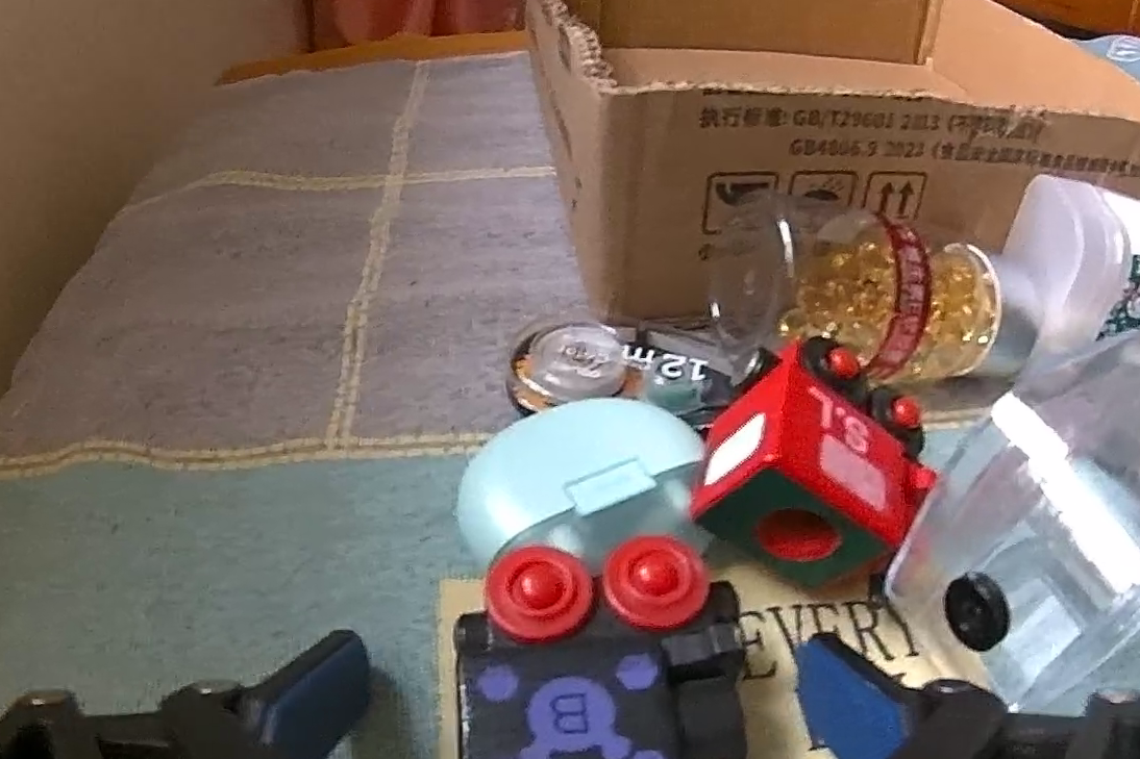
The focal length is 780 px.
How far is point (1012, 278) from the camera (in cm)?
19.3
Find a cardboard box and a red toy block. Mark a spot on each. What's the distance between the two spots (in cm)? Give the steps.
Cardboard box: pixel (800, 114), depth ≈ 18.0 cm
Red toy block: pixel (806, 485), depth ≈ 14.0 cm
Gap across the image ≈ 9.5 cm
Depth gap = 18.0 - 14.0 = 4.0 cm
Straight-line distance = √(gap across the image² + depth gap²) = √(9.5² + 4.0²) = 10.3 cm
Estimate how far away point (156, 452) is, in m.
0.19
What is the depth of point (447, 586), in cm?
17.0
